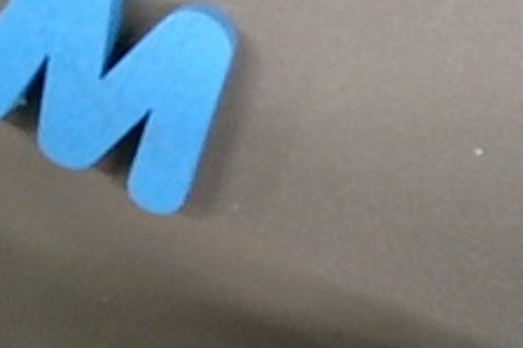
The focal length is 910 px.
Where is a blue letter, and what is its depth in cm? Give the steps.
Location: (57, 26)
Edges: (0, 12), (211, 123)
Size in the image = sqrt((211 - 0)**2 + (123 - 12)**2) = 238 px
True size ~ 3.4 cm
Distance = focal length * true size / size in the image = 910 * 3.4 / 238 = 13.0 cm
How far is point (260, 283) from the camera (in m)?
0.149
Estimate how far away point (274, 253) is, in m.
0.147
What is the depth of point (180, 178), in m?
0.136
